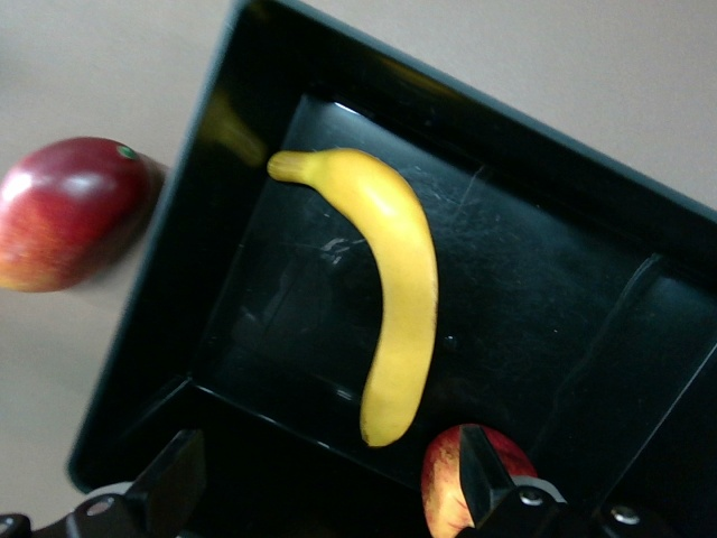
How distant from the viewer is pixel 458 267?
0.894ft

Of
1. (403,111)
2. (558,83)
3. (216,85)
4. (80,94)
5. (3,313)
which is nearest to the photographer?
(216,85)

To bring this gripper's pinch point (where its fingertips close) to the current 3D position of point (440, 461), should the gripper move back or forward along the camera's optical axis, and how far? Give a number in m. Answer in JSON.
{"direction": "forward", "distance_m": 0.096}

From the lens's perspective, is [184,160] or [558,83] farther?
[558,83]

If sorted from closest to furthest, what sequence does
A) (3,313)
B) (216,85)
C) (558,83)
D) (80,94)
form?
1. (216,85)
2. (558,83)
3. (80,94)
4. (3,313)

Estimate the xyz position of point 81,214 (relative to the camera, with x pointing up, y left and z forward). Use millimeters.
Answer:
(32, 152, 233)

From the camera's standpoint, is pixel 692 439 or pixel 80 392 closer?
pixel 692 439

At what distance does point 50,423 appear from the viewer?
0.322 m

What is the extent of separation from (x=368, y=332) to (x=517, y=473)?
121 millimetres

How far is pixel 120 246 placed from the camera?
0.266m

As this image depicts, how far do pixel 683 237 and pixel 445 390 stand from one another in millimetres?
162

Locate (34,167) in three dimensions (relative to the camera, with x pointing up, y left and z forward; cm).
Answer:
(5.6, 17.4, 22.9)

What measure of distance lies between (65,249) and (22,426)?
0.584ft

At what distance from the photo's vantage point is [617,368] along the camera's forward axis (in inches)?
10.99

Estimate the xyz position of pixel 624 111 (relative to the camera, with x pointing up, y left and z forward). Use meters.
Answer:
(0.094, -0.152, 0.249)

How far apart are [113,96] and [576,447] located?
1.240 ft

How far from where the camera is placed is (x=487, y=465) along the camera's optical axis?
121 millimetres

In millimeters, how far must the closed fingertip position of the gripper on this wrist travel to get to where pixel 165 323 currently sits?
120

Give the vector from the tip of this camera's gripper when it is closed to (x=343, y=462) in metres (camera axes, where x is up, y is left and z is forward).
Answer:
(-0.070, 0.003, 0.139)

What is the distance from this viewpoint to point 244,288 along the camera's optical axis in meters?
0.286

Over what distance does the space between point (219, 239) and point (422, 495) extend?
7.84 inches

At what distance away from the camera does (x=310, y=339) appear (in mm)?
290

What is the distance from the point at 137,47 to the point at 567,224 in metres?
0.281

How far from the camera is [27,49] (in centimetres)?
26.5

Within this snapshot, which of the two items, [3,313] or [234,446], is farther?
[3,313]

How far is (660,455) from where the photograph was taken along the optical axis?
0.276 metres

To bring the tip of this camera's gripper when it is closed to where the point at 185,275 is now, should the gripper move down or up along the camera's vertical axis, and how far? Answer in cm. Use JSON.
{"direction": "up", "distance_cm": 6.2}
